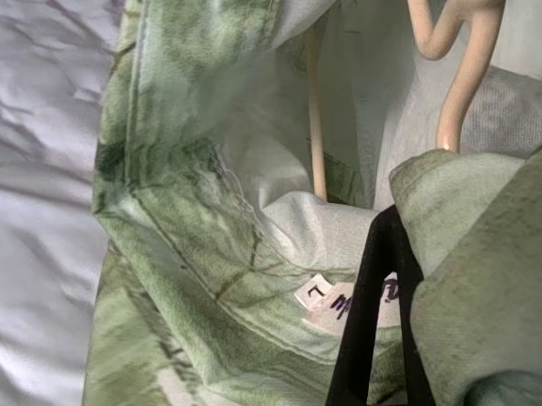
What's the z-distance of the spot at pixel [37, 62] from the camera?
Approx. 0.601 meters.
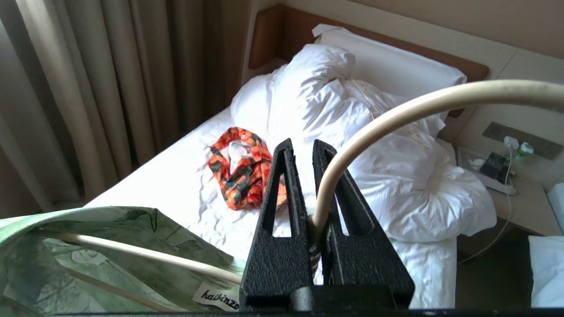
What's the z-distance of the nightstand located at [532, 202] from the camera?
Approx. 1.455 meters.
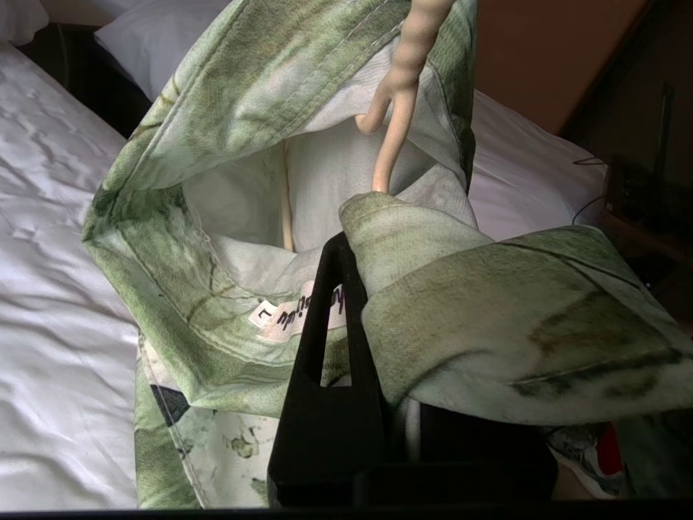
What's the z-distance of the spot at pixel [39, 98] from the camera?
Approx. 0.781 meters.
